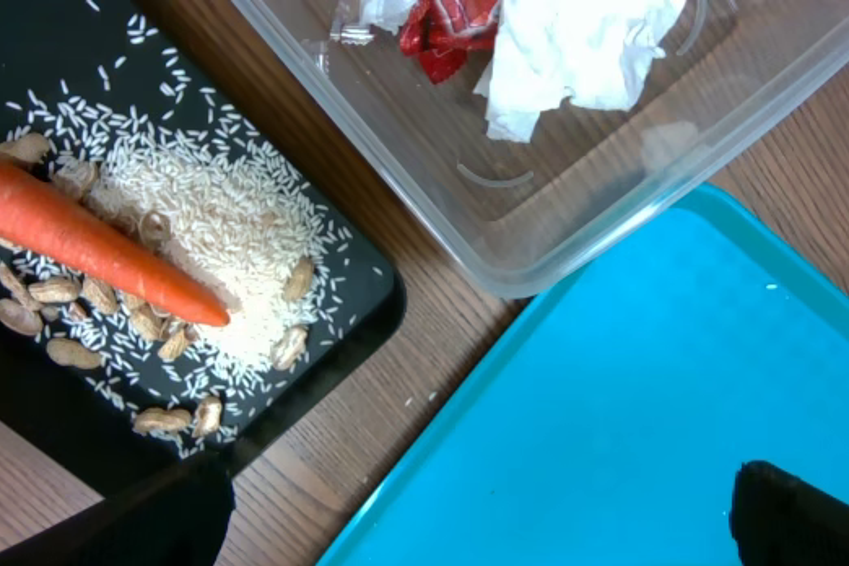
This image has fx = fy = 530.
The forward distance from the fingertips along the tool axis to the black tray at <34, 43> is 192 millimetres.
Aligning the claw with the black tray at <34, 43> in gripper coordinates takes 203 millimetres to the left and 70 millimetres up.
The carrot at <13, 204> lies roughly 251 millimetres from the fingertips.
